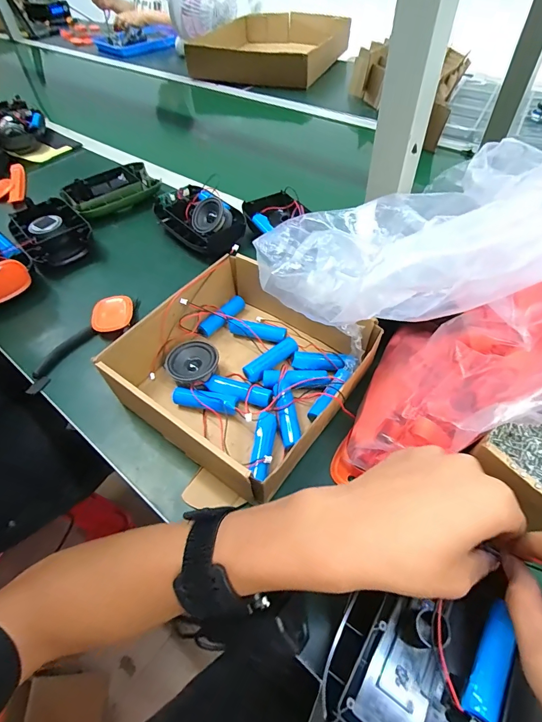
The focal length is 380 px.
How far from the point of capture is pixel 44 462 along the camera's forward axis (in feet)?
1.86

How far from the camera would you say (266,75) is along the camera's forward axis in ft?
3.50

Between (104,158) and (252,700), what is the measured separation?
40.13 inches

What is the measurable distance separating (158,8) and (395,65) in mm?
2105

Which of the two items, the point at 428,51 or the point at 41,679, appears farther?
the point at 41,679

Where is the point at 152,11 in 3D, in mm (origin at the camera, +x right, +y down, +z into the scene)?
(-539, -1593, 1709)

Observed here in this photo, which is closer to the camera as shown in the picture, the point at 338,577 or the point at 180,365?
the point at 338,577

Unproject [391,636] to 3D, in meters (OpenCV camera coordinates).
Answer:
(0.082, 0.189, 0.257)

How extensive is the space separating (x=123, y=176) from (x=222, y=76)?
0.68 meters

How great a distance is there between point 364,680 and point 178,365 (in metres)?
0.30

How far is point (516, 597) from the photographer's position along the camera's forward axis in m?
0.22

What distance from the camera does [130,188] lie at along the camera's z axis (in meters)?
0.64

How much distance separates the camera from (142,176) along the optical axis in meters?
0.70

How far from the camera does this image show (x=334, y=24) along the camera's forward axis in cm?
129.9

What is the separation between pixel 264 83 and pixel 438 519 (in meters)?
1.26

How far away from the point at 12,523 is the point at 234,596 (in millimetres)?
504

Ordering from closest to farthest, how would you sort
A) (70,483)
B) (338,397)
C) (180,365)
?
(338,397) < (180,365) < (70,483)

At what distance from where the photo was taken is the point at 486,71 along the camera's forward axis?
40.02 inches

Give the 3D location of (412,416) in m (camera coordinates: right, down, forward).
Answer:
(0.116, 0.046, 0.309)

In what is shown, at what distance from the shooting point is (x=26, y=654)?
0.23 metres

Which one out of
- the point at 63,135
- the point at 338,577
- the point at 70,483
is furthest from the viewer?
the point at 63,135

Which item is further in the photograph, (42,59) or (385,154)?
(42,59)

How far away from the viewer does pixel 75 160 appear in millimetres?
831
